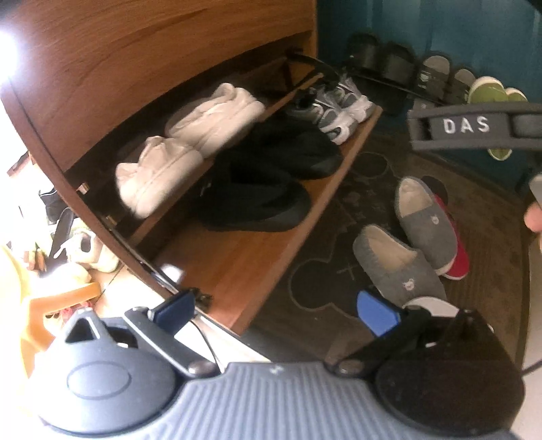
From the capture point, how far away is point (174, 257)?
41.6 cm

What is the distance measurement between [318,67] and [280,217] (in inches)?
17.36

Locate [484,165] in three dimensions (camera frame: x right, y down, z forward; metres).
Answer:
(0.730, -0.240, 0.646)

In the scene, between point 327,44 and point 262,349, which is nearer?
point 262,349

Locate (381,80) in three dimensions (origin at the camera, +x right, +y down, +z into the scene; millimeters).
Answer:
(330, -484, 646)

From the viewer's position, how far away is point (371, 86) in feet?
2.295

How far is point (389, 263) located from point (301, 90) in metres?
0.387

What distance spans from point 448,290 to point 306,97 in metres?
0.518

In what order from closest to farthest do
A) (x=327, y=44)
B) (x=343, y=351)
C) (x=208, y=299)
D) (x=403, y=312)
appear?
(x=403, y=312) < (x=208, y=299) < (x=343, y=351) < (x=327, y=44)

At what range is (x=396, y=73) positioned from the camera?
592 mm

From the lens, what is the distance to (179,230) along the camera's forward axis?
0.482m

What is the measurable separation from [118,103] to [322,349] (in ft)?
1.638

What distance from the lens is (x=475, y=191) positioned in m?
0.640

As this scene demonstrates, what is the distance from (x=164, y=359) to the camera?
64mm

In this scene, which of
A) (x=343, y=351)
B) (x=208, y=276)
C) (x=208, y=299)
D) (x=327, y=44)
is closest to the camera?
(x=208, y=299)

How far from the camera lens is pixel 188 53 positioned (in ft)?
0.790

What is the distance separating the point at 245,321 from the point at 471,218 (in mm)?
697

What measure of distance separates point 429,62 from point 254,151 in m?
0.639

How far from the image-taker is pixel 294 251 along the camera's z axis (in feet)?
1.026

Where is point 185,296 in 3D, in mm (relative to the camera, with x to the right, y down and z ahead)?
(-47, 33, 121)

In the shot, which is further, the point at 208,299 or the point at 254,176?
the point at 254,176

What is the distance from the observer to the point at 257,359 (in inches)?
17.36
